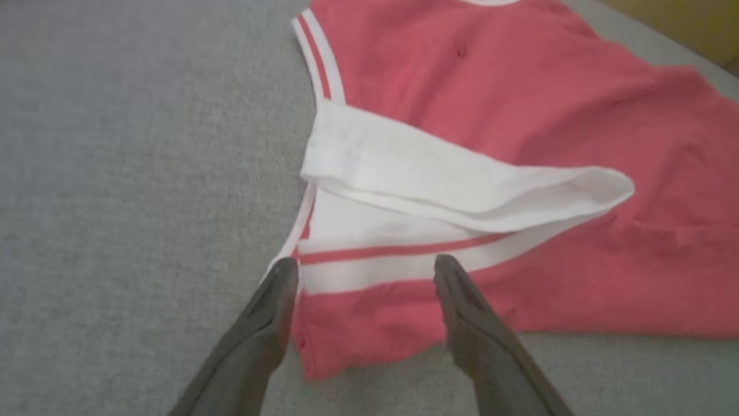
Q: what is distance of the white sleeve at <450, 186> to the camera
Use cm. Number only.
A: 15.7
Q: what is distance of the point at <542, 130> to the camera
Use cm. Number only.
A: 19.8
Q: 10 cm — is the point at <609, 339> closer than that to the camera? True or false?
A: False.
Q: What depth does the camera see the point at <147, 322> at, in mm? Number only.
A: 114
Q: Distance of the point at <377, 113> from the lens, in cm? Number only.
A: 17.4
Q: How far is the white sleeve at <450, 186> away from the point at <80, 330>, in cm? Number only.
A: 15.0
